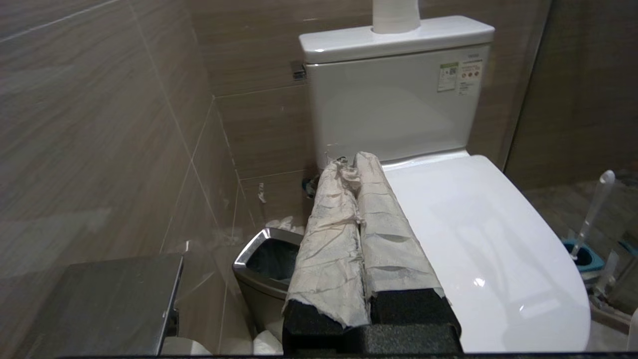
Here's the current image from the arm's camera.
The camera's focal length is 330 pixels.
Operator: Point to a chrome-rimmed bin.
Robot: (x=269, y=259)
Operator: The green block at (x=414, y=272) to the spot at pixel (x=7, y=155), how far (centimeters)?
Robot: Not found
